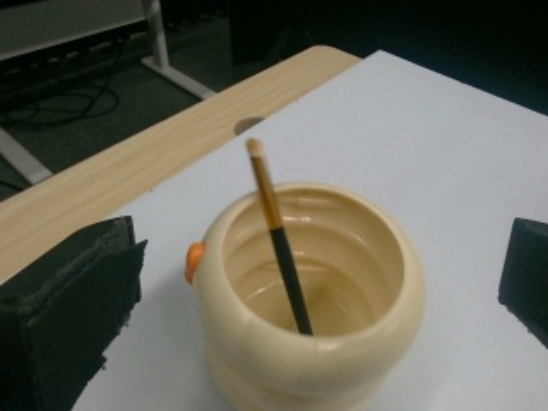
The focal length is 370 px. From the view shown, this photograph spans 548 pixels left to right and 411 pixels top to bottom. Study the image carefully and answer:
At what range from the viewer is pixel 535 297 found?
0.254 ft

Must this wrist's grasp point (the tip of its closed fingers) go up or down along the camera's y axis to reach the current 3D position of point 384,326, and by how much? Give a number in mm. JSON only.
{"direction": "down", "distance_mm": 40}

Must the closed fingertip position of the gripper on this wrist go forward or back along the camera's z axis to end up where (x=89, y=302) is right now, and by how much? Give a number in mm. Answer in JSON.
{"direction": "back", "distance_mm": 45}

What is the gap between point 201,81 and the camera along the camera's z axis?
1.81 meters

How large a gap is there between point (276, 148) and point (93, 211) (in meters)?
0.17

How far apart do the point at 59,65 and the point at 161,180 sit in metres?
1.88

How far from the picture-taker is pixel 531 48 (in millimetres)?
501

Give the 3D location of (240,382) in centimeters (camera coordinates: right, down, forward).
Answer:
(-1.5, 7.8, 16.4)

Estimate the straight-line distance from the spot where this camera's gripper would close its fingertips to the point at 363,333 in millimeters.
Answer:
54

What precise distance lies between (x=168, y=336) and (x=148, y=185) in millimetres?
163

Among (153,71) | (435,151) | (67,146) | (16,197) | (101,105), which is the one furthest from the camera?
(153,71)

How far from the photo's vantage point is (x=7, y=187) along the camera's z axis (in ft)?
4.21

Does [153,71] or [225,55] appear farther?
[225,55]

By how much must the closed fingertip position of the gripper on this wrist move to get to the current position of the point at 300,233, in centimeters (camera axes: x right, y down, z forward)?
(0.2, 0.9, 9.9)

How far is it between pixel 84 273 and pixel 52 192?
322 mm

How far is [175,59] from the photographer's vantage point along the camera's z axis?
1959mm

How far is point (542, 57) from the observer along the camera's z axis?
19.55 inches

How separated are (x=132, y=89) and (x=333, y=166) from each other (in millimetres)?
1631

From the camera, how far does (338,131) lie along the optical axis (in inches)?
15.38

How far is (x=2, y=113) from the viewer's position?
155.5 cm

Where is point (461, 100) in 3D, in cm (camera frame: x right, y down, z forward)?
(23.1, -13.0, 44.9)

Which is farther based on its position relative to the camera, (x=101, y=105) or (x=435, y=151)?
(x=101, y=105)

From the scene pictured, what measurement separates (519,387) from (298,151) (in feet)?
0.82

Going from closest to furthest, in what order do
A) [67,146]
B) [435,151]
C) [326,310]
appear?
1. [326,310]
2. [435,151]
3. [67,146]

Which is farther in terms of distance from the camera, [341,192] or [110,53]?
[110,53]

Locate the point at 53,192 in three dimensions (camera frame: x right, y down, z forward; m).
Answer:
(-0.199, -0.012, 0.342)

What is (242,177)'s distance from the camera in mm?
335
